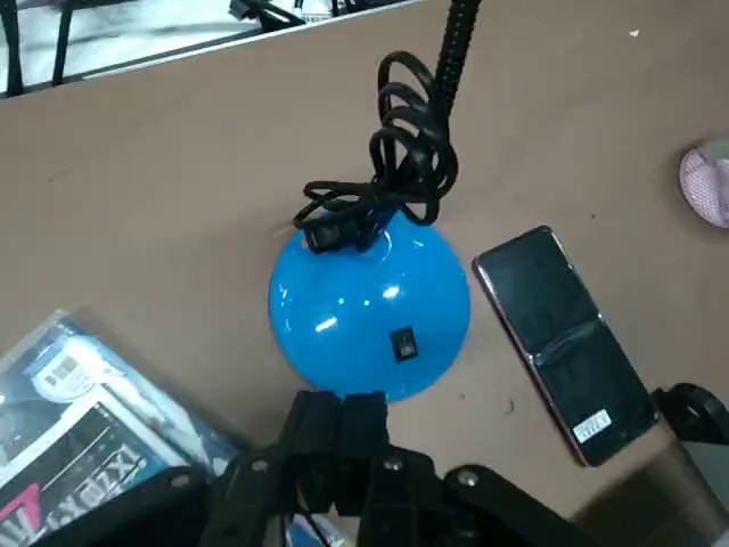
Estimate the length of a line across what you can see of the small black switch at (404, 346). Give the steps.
True span ≈ 1.9 cm
Edge pixels: (400, 329), (407, 359)
Span in the image = √((407 - 400)² + (359 - 329)²) = 31 px
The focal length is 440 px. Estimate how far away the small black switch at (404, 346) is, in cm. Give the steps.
Depth = focal length × true span / span in the image = 440 × 1.9 / 31 = 27.0 cm
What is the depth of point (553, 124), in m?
0.381
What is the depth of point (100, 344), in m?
0.260
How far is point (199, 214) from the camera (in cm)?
30.0
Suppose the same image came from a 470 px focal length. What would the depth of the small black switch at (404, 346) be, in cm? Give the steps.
Depth = focal length × true span / span in the image = 470 × 1.9 / 31 = 28.8 cm
